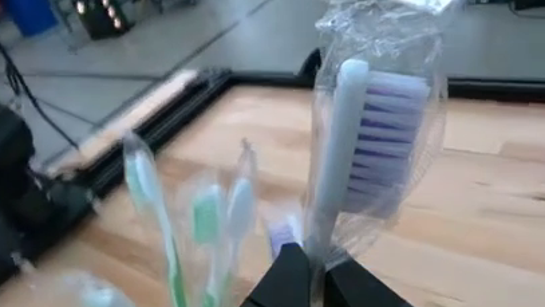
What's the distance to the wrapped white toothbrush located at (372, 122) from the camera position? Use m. 0.09 m
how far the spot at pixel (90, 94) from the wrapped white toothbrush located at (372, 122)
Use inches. 154 in
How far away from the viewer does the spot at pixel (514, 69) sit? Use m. 2.18 m
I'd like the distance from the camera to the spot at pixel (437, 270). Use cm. 34 cm
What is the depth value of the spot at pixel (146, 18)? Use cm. 518 cm
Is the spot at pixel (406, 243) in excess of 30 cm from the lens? yes
